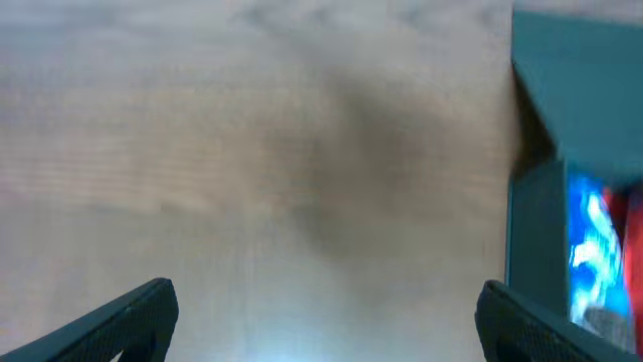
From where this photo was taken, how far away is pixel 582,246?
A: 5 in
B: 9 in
B: 9 in

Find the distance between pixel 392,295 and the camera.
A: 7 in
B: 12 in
B: 12 in

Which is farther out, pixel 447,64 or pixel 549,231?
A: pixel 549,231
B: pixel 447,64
B: pixel 447,64

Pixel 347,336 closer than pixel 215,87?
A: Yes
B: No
A: Yes

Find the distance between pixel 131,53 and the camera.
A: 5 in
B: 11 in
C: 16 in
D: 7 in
C: 16 in

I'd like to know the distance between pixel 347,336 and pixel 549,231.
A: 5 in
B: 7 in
B: 7 in

